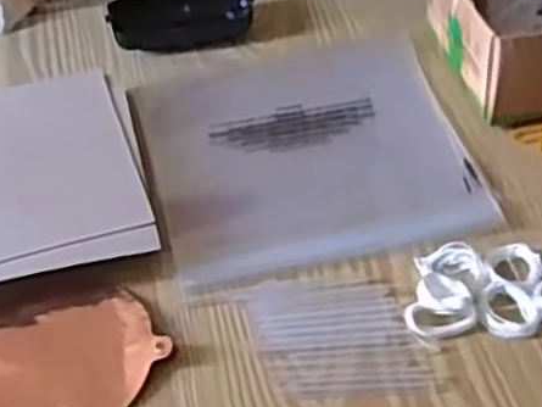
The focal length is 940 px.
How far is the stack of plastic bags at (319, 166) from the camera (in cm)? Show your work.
Opposite edges: (155, 192), (455, 128)
Real size ≈ 20.4 cm
Apparent size = √((455 - 155)² + (192 - 128)²) = 307 px
Depth = focal length · real size / apparent size = 940 · 20.4 / 307 = 62.5 cm
